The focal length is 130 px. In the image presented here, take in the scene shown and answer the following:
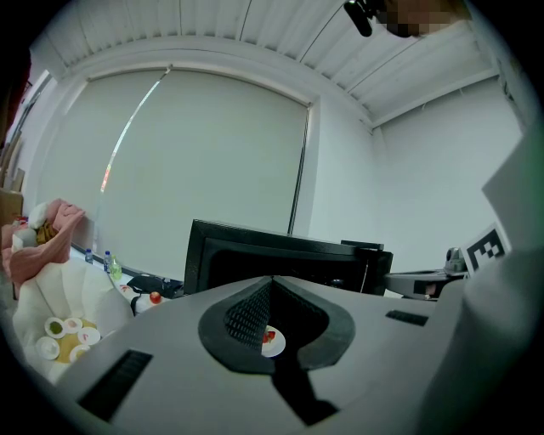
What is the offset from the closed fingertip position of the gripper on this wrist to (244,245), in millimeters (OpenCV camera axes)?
(-41, -18, 38)

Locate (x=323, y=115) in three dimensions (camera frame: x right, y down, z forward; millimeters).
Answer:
(516, -1002, 1047)

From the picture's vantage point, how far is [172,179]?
77.3 centimetres

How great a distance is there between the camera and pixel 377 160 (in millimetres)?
1364

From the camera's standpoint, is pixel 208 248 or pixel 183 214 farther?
pixel 183 214

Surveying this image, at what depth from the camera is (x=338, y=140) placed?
1.08m

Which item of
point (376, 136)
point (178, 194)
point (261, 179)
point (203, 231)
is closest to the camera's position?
point (203, 231)

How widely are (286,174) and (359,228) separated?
909mm

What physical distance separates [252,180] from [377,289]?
97.8 centimetres

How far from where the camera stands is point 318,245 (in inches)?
7.05

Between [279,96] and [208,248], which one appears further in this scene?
[279,96]

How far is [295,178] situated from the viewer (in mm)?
1135

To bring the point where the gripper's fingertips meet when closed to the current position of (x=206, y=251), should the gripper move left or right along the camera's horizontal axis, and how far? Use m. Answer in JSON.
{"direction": "left", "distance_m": 0.085}

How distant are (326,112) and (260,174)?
1004 millimetres

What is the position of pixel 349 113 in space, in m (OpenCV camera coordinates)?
(0.997, -1.315, 1.236)

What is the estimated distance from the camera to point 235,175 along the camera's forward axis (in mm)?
945

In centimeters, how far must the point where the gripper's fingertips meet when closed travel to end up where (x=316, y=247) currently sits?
8.9

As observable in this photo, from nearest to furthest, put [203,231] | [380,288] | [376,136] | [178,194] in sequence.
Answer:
[203,231] → [380,288] → [178,194] → [376,136]

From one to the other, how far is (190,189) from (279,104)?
1.22 m

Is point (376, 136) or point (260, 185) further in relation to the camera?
point (376, 136)

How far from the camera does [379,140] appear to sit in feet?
4.42

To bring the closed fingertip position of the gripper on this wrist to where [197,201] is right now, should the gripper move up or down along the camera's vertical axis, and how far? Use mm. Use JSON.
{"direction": "up", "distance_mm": 153}

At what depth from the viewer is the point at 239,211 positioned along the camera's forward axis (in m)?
0.95

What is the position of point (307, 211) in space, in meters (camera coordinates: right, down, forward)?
(0.277, -0.035, 0.987)

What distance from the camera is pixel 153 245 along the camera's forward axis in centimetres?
71.9

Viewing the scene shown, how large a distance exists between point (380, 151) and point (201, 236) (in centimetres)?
216.5

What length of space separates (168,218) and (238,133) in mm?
862
